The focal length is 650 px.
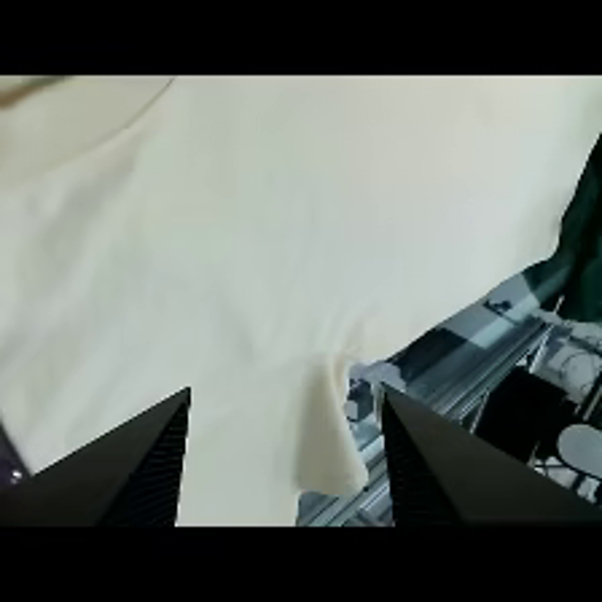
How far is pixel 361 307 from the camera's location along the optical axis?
411 mm

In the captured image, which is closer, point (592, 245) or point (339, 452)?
point (339, 452)

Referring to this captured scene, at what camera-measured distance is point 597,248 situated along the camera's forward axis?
912 mm

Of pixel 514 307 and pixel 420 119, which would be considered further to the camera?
pixel 514 307

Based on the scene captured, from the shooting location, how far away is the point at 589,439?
0.753 meters

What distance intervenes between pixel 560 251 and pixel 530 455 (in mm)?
274

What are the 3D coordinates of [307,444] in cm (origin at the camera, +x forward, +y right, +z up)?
(42.5, 1.8, -8.8)

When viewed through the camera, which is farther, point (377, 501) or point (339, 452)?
point (377, 501)

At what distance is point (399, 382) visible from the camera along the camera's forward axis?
55.1cm

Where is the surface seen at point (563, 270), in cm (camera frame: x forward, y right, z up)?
(90.1, 39.5, 5.7)

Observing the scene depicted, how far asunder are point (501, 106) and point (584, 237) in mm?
538

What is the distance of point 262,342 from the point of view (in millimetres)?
335

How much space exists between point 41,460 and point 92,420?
0.080 feet

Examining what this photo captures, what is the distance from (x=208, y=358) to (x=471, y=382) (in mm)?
520

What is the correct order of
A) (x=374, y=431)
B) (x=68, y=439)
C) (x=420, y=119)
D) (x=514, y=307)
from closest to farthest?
(x=68, y=439) < (x=420, y=119) < (x=374, y=431) < (x=514, y=307)

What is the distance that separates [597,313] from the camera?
992 mm

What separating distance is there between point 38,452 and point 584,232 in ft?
2.764

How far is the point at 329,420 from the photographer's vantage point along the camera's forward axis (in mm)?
414

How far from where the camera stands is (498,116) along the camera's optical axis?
44.4 cm

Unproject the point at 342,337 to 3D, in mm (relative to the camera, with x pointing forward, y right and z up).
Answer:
(407, 39, -17)

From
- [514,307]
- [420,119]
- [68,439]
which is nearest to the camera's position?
[68,439]

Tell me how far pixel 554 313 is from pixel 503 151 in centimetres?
60.2

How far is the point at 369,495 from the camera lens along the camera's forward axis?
586mm
